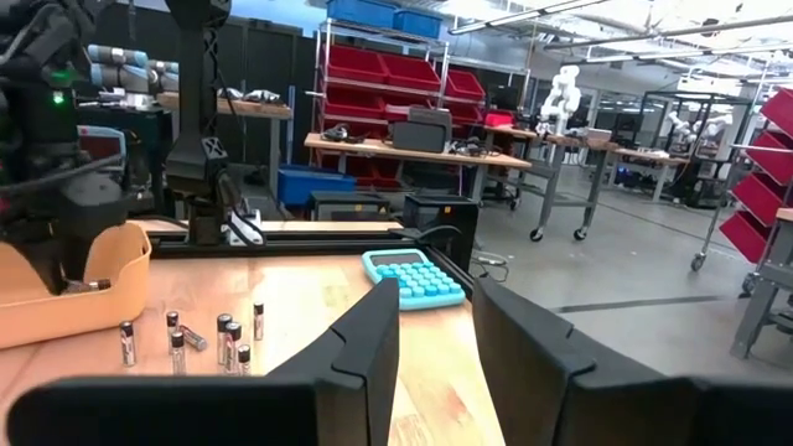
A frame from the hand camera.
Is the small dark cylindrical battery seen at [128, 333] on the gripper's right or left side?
Looks like left.
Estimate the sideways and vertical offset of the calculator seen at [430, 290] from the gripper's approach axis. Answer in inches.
It's 1.3 inches right and 8.5 inches down.
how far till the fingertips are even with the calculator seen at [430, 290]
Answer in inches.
The calculator seen at [430, 290]: 14.9 inches.
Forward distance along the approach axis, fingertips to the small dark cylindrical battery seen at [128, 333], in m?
Something like 0.209 metres.
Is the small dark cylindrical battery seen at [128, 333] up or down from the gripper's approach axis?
Go down.
